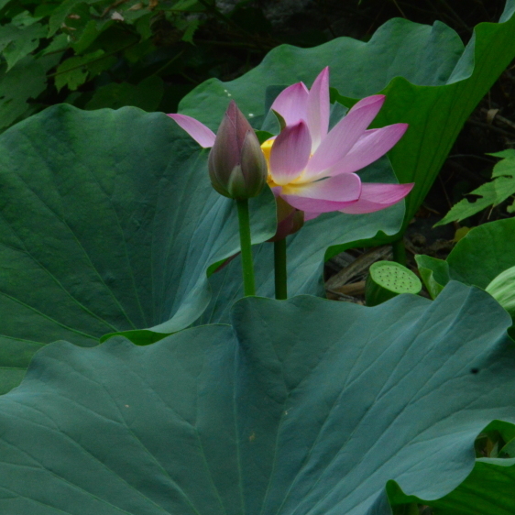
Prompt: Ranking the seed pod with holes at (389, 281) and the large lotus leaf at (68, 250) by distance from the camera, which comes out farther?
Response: The large lotus leaf.

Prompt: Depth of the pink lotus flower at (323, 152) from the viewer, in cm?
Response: About 120.8 centimetres.

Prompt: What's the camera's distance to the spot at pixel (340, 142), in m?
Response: About 1.199 metres.

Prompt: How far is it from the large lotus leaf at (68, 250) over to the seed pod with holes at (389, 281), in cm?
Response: About 39.5 centimetres.

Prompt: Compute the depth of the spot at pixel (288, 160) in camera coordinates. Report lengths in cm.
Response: About 119.6 centimetres.

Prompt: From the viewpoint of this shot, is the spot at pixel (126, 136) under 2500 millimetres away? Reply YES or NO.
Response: YES.

